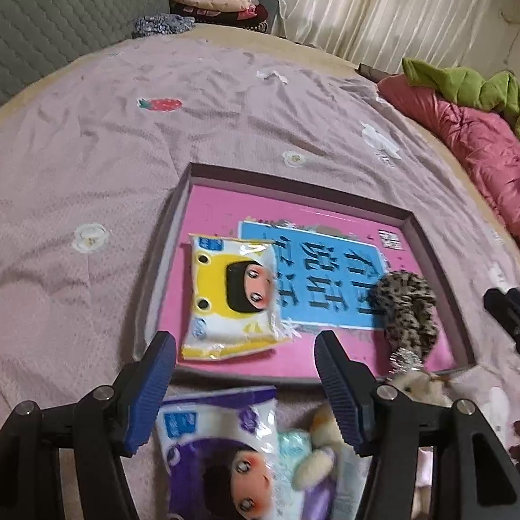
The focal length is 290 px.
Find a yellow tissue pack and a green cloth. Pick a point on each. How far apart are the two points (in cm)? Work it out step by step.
Yellow tissue pack: pixel (236, 318), depth: about 20.2 cm
Green cloth: pixel (463, 86), depth: about 64.7 cm
Difference in the image plane: about 102.0 cm
Depth difference = 64.7 - 20.2 = 44.5 cm
Straight-line distance = sqrt(difference in the image plane^2 + depth difference^2) = sqrt(102.0^2 + 44.5^2) = 111.3 cm
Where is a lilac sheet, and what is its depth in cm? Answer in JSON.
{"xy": [47, 318], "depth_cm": 18.1}
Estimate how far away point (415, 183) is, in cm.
44.8
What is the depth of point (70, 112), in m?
0.338
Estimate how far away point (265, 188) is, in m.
0.322
